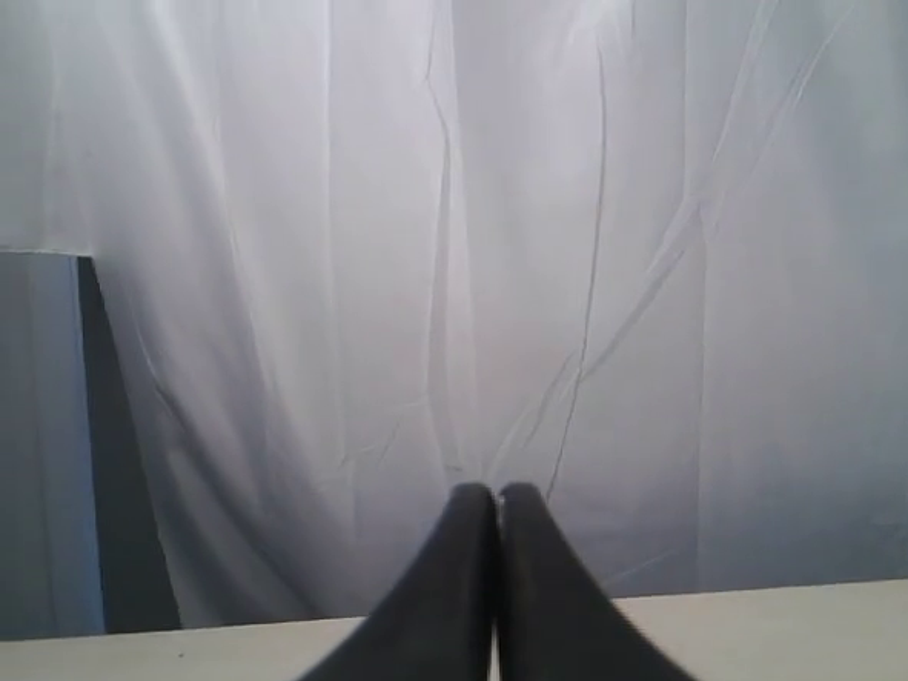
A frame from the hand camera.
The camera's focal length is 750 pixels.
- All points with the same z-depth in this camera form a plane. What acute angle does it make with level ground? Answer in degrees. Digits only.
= 82
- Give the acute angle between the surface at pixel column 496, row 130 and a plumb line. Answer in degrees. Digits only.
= 5
